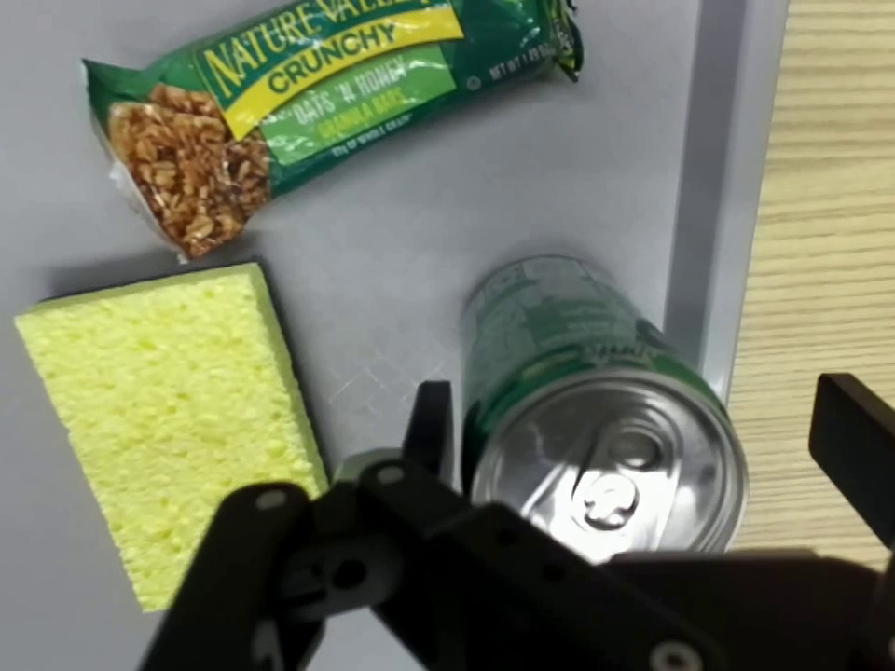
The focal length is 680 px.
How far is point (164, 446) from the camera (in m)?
0.214
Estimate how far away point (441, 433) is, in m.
0.130
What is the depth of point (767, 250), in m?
0.228
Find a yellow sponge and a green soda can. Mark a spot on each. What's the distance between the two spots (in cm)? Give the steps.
Yellow sponge: at (174, 411), depth ≈ 21.0 cm
Green soda can: at (603, 419), depth ≈ 12.8 cm
Offset across the image ≈ 12.1 cm
Depth offset = 21.0 - 12.8 = 8.2 cm
Distance = √(offset across the image² + depth offset²) = √(12.1² + 8.2²) = 14.6 cm
